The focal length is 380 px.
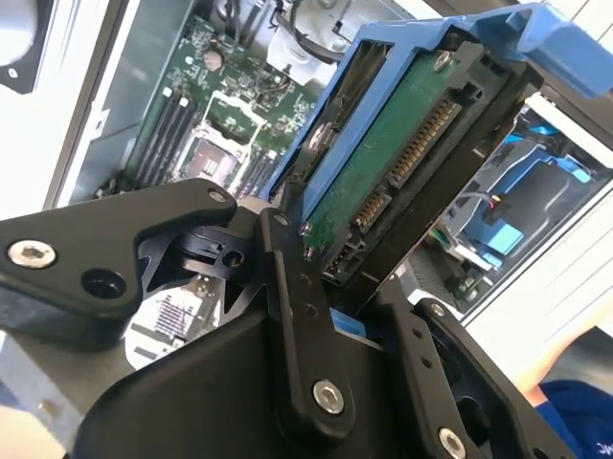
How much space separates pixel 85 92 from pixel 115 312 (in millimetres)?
309

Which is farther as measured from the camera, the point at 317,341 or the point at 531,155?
the point at 531,155

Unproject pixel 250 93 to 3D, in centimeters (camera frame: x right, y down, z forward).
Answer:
(-6.4, -15.9, 44.8)

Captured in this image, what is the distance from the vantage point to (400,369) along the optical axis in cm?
8.6

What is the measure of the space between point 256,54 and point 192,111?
0.10m

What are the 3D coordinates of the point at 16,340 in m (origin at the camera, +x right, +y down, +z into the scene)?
(-0.047, 0.018, 0.061)

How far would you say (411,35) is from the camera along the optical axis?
12.0 cm

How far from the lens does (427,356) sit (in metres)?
0.09

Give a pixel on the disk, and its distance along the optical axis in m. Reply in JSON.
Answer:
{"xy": [382, 163], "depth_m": 0.108}

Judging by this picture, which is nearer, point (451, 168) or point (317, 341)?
point (317, 341)

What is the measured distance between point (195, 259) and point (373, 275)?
52mm

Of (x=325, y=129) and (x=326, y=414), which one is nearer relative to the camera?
(x=326, y=414)

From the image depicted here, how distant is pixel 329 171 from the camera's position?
13.3 cm

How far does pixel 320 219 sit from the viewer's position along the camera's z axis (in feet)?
0.42

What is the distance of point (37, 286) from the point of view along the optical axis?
2.37 inches

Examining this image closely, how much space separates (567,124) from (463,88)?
270 millimetres

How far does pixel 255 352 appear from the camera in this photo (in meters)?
0.08

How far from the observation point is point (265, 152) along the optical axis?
47.7 cm
